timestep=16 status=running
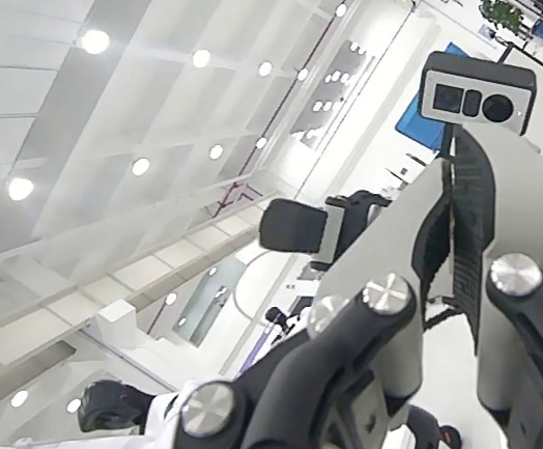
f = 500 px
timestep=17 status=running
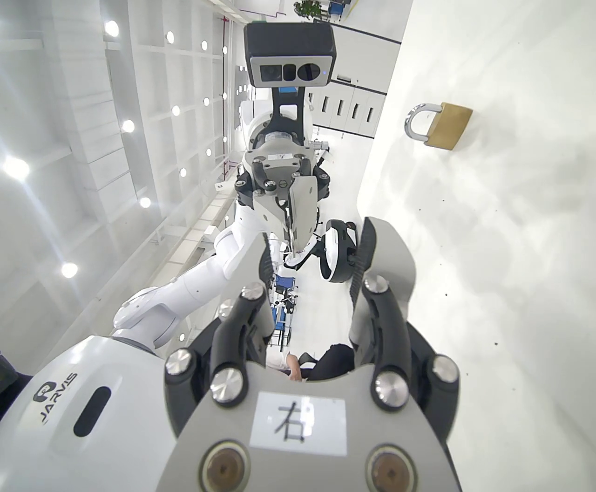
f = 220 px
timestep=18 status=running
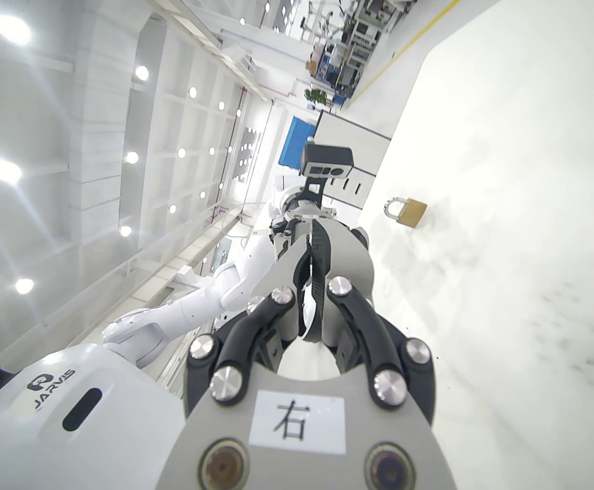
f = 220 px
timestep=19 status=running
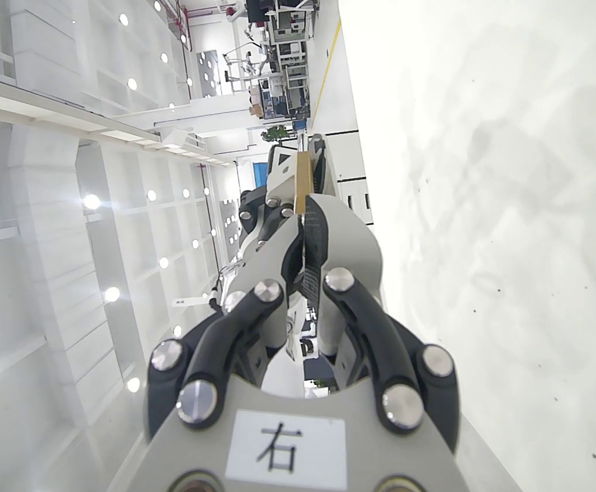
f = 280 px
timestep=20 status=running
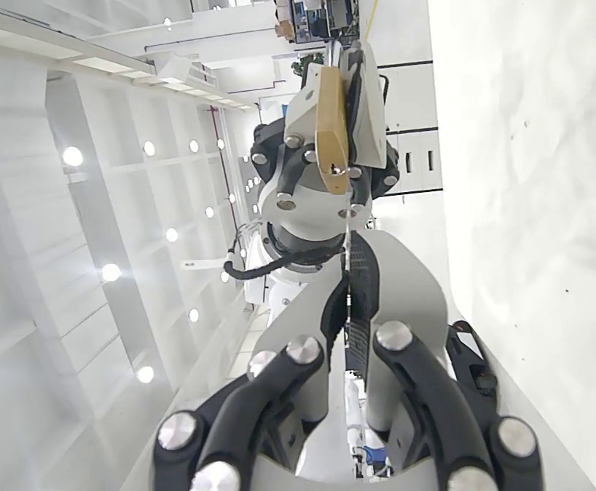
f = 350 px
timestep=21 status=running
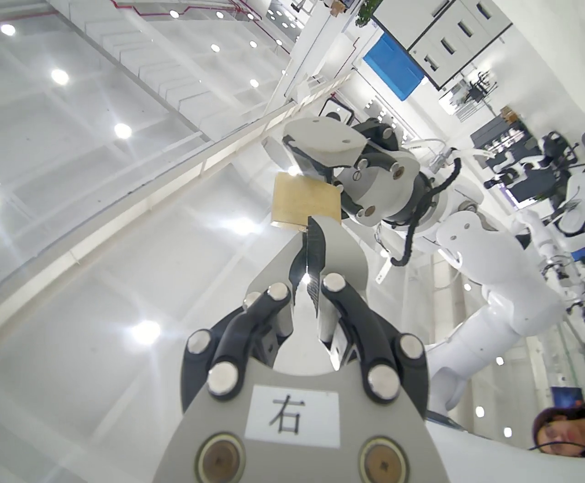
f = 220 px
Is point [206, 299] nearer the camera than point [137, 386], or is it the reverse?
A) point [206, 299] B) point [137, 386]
B)
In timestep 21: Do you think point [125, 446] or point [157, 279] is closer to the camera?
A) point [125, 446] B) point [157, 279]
A)
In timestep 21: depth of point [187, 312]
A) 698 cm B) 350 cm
B)
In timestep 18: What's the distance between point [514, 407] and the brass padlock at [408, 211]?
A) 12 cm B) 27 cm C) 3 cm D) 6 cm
B)
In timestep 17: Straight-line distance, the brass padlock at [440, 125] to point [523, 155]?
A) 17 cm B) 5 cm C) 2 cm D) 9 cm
D)
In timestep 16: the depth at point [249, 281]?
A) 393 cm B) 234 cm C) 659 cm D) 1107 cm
C)
